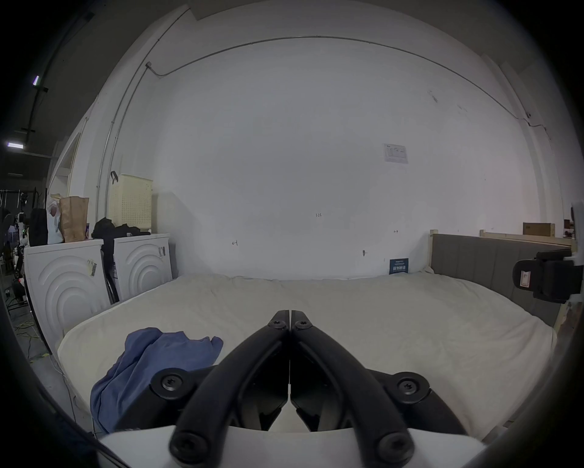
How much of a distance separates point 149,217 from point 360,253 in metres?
1.829

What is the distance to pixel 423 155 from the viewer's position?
3.700 ft

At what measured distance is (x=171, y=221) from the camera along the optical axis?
1.358m

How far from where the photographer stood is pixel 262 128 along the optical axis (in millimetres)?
1237

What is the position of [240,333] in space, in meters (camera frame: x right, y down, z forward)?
(-0.180, 0.343, 0.523)

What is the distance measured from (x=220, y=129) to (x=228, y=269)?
1.217 metres

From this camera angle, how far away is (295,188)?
1.242 m

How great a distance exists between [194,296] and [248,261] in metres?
0.543

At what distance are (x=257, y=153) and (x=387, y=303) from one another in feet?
4.359

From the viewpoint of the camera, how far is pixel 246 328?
0.559m

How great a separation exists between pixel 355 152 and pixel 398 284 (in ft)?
3.280

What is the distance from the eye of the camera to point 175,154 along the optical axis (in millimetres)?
1325

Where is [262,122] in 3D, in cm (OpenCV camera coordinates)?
(-24.9, -93.8, 123.4)

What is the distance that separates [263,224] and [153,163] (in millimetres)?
1438

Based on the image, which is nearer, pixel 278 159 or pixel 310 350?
pixel 310 350

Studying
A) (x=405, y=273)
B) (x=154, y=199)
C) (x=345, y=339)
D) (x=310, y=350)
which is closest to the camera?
(x=310, y=350)

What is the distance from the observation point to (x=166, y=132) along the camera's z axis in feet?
4.367

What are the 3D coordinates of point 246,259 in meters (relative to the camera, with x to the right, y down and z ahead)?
(-0.351, 0.186, 1.292)

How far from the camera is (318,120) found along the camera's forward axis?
3.922 feet

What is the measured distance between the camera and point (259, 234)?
1.278 meters

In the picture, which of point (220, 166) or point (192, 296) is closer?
point (192, 296)

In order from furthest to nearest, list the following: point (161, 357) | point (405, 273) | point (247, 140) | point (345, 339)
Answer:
point (247, 140) > point (405, 273) > point (345, 339) > point (161, 357)

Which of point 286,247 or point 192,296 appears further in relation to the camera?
point 286,247
